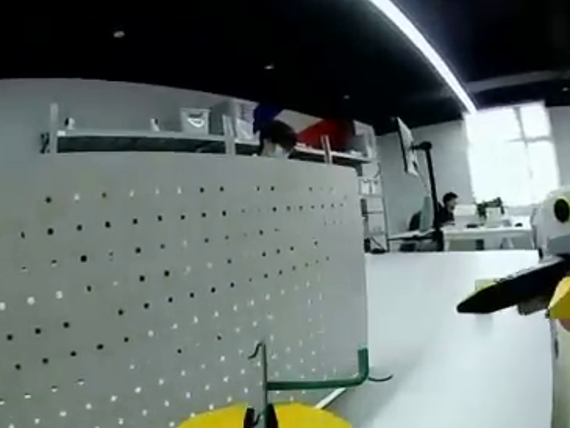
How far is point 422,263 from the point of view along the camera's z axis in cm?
161.5

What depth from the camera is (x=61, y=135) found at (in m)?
1.769

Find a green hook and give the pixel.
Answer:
(309, 385)

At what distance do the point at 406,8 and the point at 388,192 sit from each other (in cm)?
329.8

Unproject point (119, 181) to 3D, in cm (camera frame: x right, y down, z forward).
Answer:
(-14.4, -3.1, 26.5)

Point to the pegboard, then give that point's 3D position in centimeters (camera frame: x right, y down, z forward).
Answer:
(64,338), at (-17.8, 9.7, 21.1)

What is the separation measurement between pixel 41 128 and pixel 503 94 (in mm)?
6190

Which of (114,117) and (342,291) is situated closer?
(342,291)

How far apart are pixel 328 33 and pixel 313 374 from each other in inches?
127.74

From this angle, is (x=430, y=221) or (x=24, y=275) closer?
(x=24, y=275)

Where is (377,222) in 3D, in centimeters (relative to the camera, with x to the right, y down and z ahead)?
(134.1, 10.6, 468.5)

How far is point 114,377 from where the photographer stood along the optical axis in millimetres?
237

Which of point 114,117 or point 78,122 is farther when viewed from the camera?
point 114,117

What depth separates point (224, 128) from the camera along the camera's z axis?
274.2 centimetres

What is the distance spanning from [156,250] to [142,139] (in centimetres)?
233.0

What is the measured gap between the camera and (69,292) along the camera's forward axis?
0.221 meters

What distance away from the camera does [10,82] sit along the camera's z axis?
188.0 centimetres

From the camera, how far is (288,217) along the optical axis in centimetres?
42.6

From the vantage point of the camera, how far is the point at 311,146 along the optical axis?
4.490m
